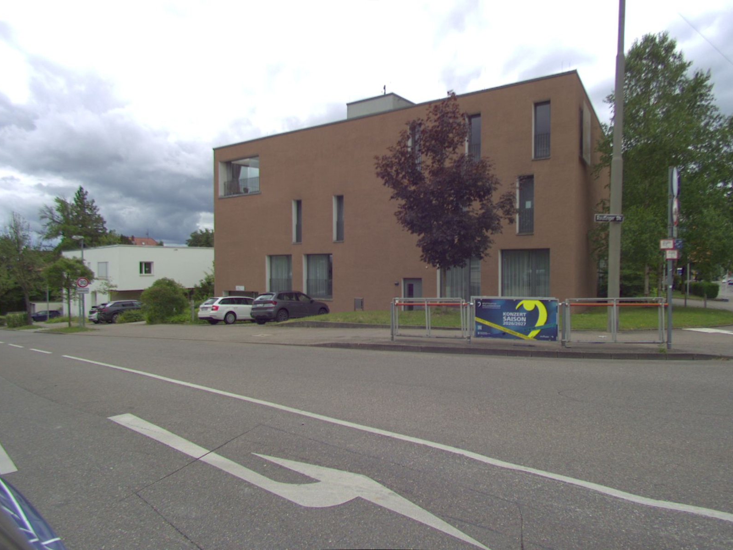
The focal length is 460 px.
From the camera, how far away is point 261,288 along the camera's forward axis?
95.7ft

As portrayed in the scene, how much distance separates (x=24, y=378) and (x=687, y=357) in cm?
1290

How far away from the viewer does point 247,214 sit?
29.9 meters

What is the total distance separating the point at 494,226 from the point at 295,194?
14.4 metres

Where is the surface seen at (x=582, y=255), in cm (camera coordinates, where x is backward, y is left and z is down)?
(-2042, -974, -88)

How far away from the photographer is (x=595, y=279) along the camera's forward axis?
2425 cm

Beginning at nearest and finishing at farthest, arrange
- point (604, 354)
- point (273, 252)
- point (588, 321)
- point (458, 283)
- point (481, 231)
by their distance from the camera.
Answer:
1. point (604, 354)
2. point (588, 321)
3. point (481, 231)
4. point (458, 283)
5. point (273, 252)

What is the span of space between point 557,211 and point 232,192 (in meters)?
21.7

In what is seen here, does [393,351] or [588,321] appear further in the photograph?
[588,321]

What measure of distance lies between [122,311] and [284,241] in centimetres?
1607

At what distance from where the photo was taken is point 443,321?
15.0 m

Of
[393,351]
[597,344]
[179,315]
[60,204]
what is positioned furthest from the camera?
[60,204]

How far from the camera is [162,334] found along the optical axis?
20.8 m

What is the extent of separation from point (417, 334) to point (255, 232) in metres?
18.9

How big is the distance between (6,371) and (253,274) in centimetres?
1941

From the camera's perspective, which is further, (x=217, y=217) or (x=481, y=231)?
(x=217, y=217)

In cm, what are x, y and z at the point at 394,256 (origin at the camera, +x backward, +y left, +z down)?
(-2383, -147, -95)

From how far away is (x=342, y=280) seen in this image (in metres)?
25.7

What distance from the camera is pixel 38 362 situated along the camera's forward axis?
39.2 feet

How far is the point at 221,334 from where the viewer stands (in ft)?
61.6

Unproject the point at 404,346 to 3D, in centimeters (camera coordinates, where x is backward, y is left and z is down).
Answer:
(-1101, -92, 168)

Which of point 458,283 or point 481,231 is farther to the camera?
point 458,283

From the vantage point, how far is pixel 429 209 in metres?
16.0
